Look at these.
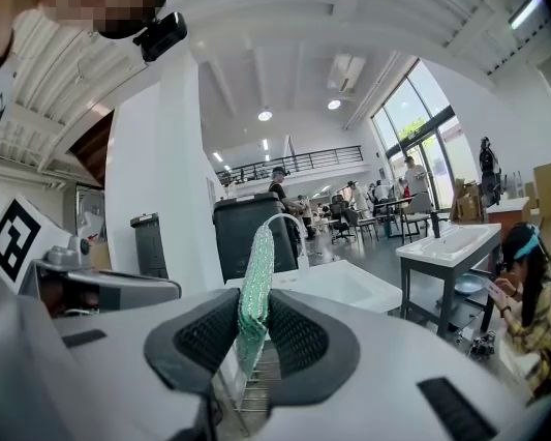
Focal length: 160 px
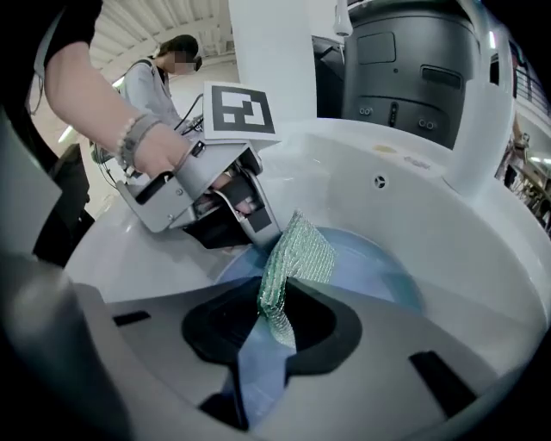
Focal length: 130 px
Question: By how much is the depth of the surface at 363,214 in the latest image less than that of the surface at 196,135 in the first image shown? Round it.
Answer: 26 inches

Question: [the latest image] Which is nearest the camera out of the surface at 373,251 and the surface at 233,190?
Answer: The surface at 233,190

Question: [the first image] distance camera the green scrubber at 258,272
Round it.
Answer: 4 inches

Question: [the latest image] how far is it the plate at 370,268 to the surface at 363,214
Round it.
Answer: 3 inches

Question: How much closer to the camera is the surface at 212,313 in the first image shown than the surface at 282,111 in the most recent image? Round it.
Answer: 12 inches

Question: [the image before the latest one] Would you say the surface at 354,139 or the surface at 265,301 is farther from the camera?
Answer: The surface at 354,139

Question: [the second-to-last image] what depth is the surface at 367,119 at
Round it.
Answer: 198 inches

